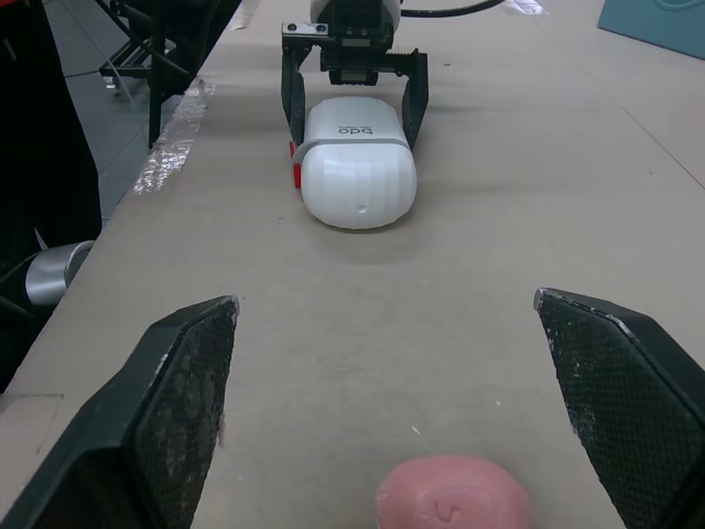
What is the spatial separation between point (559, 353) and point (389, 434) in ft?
0.303

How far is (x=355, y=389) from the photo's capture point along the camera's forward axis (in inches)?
7.05

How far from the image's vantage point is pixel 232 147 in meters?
0.318

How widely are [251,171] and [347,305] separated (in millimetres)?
137

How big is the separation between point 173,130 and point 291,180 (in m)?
0.120

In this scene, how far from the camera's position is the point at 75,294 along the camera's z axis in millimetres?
217

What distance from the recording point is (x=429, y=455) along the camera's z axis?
0.526ft

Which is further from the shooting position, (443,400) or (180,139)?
(180,139)

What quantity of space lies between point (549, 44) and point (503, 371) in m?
0.458

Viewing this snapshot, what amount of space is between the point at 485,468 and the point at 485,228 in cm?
14.6

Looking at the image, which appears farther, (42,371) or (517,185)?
(517,185)

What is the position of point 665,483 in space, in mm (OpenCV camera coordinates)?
(45, 31, 61)

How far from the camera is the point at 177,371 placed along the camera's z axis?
0.067 metres

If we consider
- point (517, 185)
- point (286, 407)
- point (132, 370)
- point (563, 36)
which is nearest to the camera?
point (132, 370)

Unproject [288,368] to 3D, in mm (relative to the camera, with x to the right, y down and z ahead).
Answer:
(-28, 44, 185)

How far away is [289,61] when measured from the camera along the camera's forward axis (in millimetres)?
281

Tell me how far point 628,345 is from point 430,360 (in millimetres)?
125

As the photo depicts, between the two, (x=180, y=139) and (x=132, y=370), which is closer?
(x=132, y=370)

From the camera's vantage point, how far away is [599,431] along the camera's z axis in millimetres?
77

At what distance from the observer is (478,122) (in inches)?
13.60

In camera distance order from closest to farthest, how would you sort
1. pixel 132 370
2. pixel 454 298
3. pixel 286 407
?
1. pixel 132 370
2. pixel 286 407
3. pixel 454 298

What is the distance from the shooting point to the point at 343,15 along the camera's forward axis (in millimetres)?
274

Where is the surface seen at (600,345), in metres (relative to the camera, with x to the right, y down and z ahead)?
(0.044, 0.014, 0.076)
